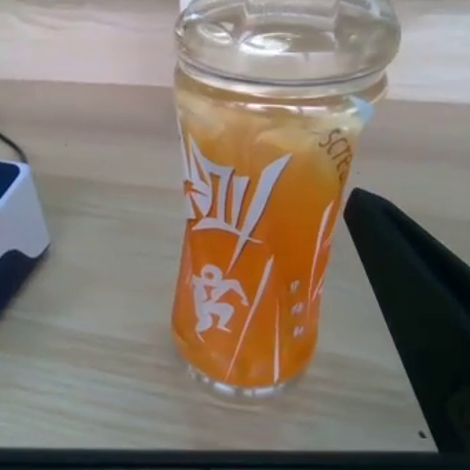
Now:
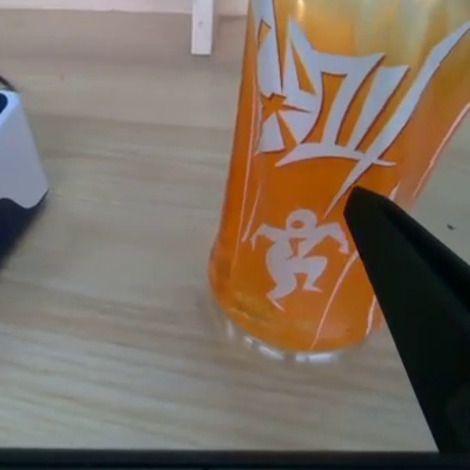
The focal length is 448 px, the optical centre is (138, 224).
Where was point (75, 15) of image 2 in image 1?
[79, 88]
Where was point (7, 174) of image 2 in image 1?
[18, 229]
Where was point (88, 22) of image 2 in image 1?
[90, 95]
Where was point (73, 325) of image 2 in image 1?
[66, 355]
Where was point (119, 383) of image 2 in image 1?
[101, 402]
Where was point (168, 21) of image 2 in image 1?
[156, 93]
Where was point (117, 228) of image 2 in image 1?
[106, 275]
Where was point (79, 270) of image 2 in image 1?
[73, 310]
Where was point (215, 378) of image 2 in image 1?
[180, 398]
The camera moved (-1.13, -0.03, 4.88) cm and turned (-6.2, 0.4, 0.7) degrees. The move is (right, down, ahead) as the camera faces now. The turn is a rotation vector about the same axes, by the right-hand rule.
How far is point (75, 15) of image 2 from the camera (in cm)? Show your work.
Same point in image 1: (79, 88)
Lens distortion: small
Without the rotation = (79, 88) rotated by (6.2, -0.4, -0.7) degrees = (71, 34)
Parallax in y = 34 - 15 = 19 px
Pixels from centre = 34 - 224 = -190 px
Depth = (focal length * move down - pixels from centre * move ahead) / parallax = (448 * (-0.03) - (-190) * 4.88) / 19 = (-13.44 - (-927.2)) / 19 = 913.76 / 19 = 48.1 cm
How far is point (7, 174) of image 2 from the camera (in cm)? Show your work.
Same point in image 1: (18, 229)
Lens distortion: small
Without the rotation = (18, 229) rotated by (6.2, -0.4, -0.7) degrees = (14, 182)
Parallax in y = 182 - 174 = 8 px, too small to triangulate
Estimated depth: about 21.5 cm
